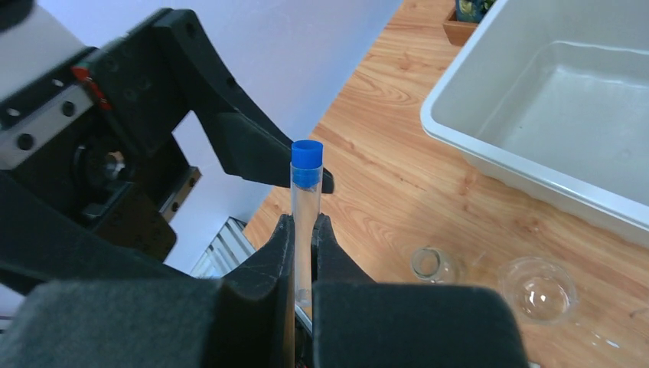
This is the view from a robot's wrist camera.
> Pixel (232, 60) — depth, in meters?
I'd estimate 0.556 meters.
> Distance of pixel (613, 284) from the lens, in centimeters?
Looks like 30.9 centimeters.
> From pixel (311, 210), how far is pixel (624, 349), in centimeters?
It's about 33.8 centimeters.
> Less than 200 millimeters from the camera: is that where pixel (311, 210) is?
yes
